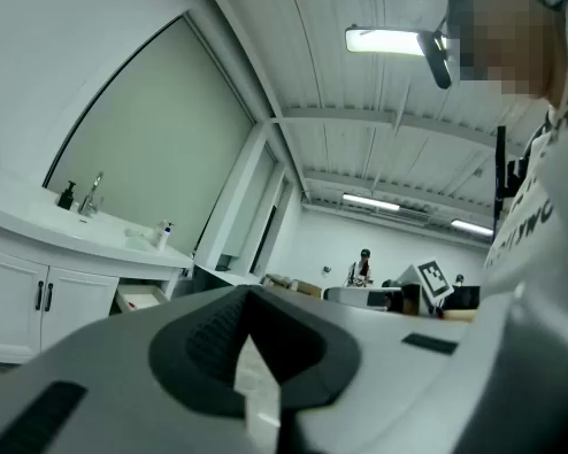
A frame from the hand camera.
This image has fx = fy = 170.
- Find the drawer and give the pixel.
- column 143, row 300
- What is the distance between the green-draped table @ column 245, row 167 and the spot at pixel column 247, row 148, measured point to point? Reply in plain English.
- I can't answer that: there isn't a green-draped table in the photo.
- How far is the spot at pixel column 209, row 206 from where the picture was taken? Reply in plain English.
- 1.87 metres, roughly.
